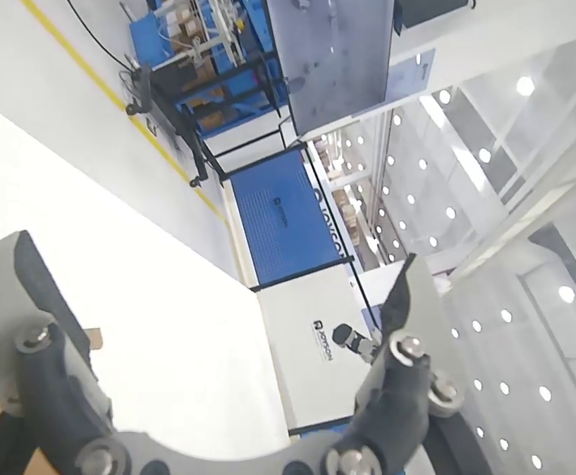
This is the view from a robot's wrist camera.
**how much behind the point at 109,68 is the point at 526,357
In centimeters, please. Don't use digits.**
Three hundred thirty-three centimetres

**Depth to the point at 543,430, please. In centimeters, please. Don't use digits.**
Five hundred eighteen centimetres

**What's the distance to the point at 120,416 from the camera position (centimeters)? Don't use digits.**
Twenty-eight centimetres

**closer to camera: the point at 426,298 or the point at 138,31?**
The point at 426,298

